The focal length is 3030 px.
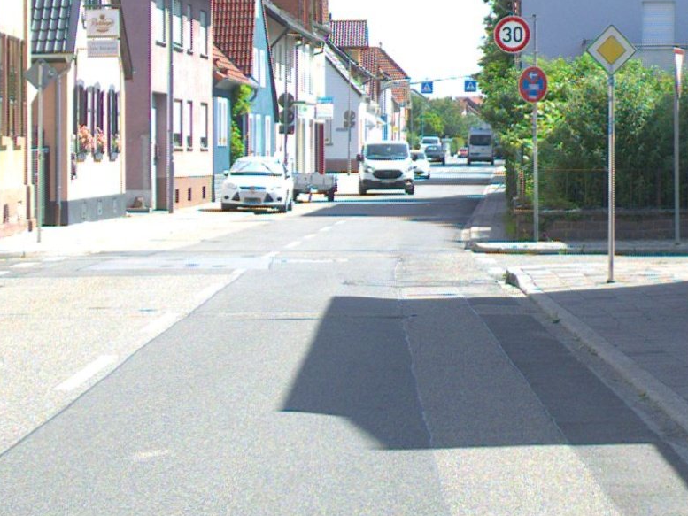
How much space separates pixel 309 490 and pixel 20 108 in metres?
40.1

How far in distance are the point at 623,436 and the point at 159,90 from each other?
205 feet

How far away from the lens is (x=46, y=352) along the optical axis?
22.8 metres

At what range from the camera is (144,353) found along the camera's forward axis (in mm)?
22646

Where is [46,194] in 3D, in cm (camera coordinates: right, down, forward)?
(-556, -118, 5682)

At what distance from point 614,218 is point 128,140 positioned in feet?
69.3

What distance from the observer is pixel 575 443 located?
15661 millimetres

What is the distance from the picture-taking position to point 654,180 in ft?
163

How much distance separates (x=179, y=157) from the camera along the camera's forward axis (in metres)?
78.3

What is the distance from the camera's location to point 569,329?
26236 millimetres

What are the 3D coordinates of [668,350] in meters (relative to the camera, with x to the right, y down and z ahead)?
(2.41, 0.68, 22.52)

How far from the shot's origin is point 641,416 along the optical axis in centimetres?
1724

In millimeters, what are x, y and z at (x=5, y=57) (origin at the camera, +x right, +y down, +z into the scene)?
(-5880, -3457, 52907)

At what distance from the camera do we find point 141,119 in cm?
7024

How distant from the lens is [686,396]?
60.2ft
